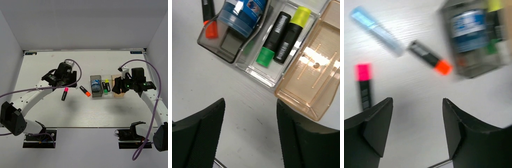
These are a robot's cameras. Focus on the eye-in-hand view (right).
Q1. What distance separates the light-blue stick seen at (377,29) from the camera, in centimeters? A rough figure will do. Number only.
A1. 27

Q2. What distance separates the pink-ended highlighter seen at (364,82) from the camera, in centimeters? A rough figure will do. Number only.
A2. 27

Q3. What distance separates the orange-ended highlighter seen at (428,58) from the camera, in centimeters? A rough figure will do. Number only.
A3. 30

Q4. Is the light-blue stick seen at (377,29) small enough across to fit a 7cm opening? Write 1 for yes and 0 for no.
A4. 1

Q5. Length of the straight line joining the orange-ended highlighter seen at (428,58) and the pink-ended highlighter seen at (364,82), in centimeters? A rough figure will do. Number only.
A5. 14

